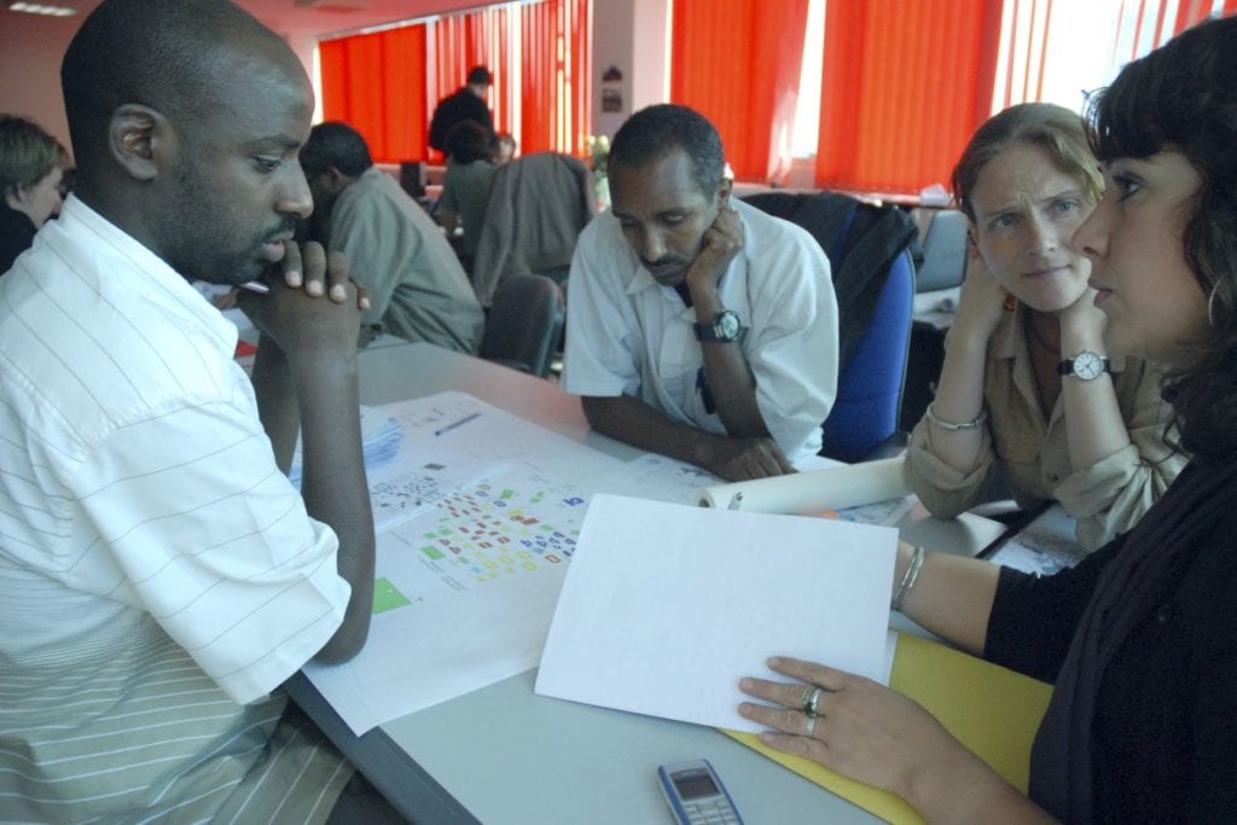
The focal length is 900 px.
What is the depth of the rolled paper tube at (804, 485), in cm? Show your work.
Edges: (704, 506), (905, 473)
True size ≈ 29.2 cm
Size in pixels = √((905 − 704)² + (506 − 473)²) = 204 px
Distance from the camera = focal length × true size ÷ size in pixels = 900 × 29.2 ÷ 204 = 128.8 cm
